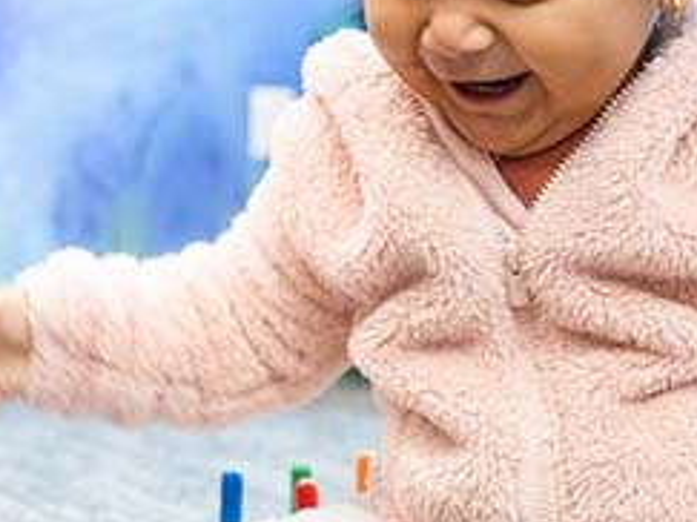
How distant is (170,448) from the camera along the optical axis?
1736mm

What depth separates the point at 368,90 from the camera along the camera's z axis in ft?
2.60

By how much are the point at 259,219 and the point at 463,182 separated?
106mm

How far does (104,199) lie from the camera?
8.19 ft

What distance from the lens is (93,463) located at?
1.62 m

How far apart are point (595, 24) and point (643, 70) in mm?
61

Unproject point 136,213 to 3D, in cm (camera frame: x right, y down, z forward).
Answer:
(-30, -7, 251)

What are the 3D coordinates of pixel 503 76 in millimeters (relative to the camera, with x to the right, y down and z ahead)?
(61, -73, 711)

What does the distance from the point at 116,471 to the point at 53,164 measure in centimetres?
99

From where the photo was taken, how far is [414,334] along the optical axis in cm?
76

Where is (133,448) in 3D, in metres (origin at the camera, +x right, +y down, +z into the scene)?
(-0.21, 0.18, 1.73)

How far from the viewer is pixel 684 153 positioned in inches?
29.2

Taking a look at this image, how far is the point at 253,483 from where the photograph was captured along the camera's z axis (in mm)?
1483

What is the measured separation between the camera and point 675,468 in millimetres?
716

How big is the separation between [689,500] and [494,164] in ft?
0.54

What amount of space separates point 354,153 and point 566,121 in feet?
0.31

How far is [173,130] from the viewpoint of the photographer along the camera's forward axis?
8.33 ft

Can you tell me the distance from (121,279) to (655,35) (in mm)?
254
